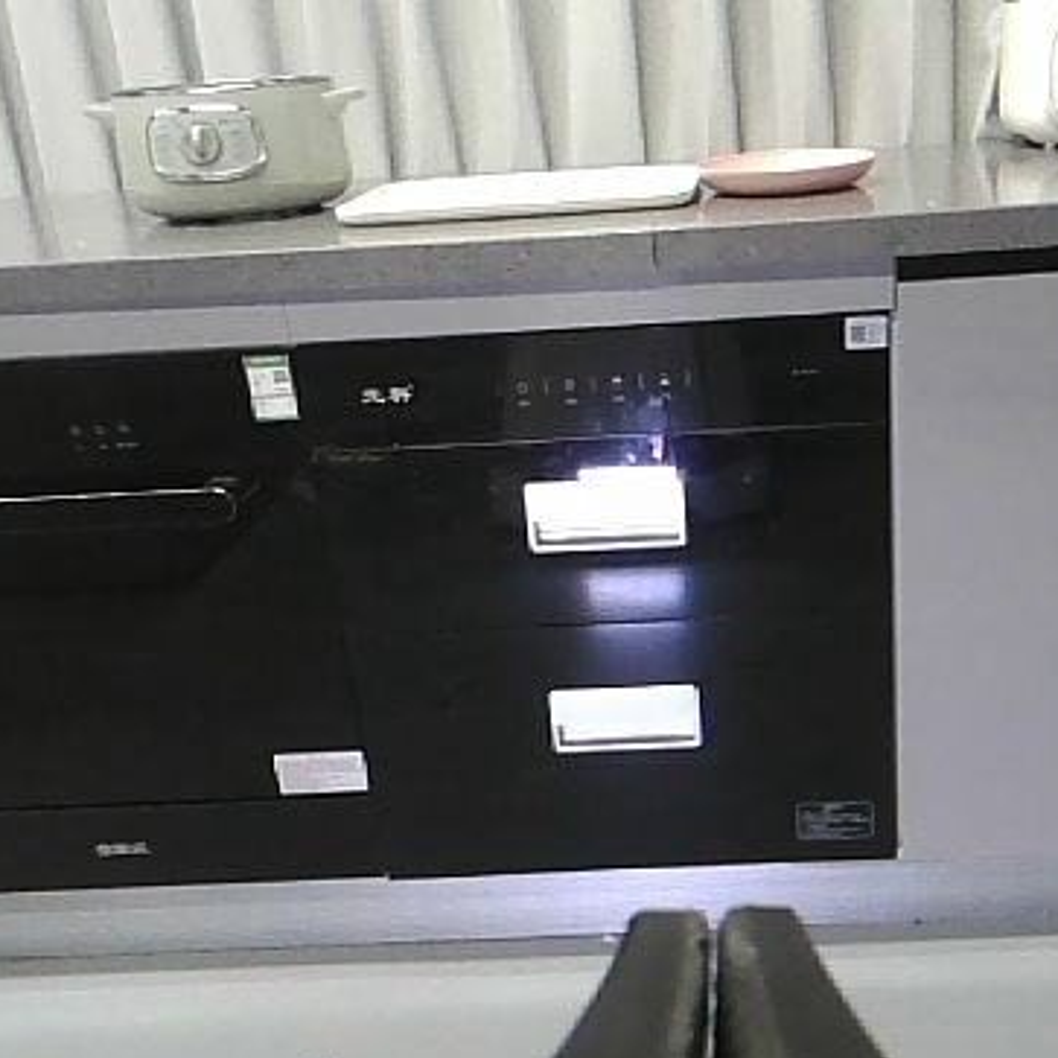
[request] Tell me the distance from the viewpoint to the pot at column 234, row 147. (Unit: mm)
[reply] 1511 mm.
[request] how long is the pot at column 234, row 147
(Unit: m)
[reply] Best guess, 0.237 m.
